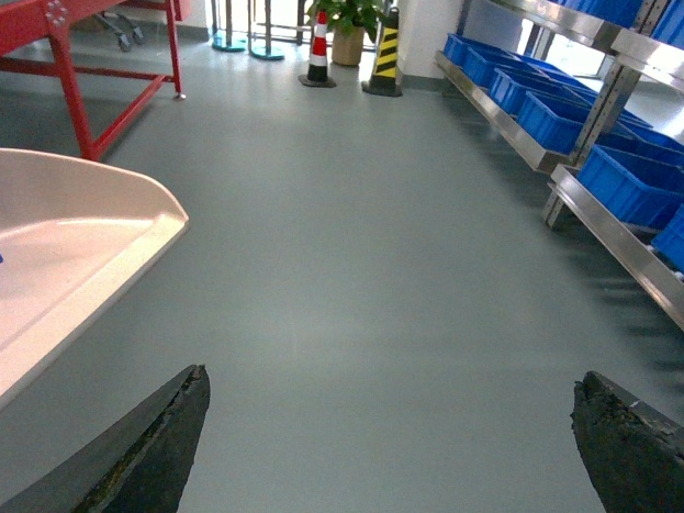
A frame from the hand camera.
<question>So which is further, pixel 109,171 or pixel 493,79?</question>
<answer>Pixel 493,79.</answer>
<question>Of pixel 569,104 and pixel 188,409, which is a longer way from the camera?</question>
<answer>Pixel 569,104.</answer>
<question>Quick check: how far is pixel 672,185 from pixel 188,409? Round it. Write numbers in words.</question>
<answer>Eight feet.</answer>
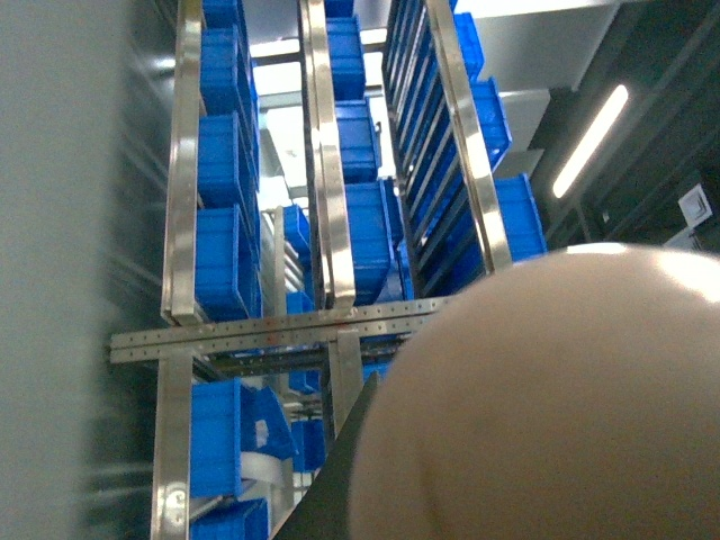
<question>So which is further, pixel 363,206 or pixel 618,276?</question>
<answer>Pixel 363,206.</answer>
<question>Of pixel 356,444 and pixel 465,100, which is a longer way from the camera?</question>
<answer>Pixel 465,100.</answer>
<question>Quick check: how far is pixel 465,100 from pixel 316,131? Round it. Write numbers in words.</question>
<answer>Two feet.</answer>
